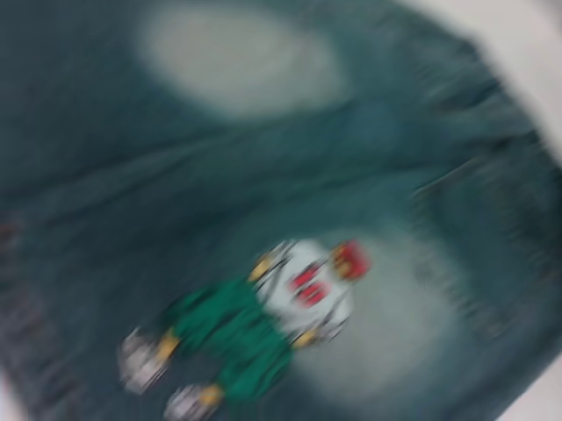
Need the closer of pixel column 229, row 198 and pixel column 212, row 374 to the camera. pixel column 212, row 374
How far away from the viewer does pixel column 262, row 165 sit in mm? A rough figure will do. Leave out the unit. 315
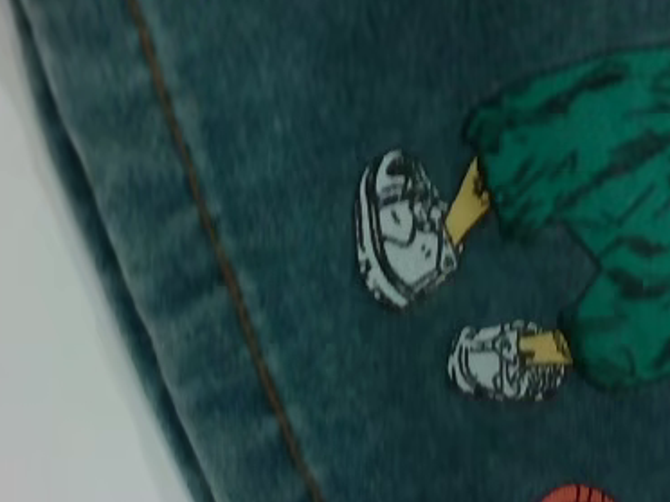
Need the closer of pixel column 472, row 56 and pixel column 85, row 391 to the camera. pixel column 85, row 391
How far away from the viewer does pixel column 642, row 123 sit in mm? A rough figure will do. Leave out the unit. 205
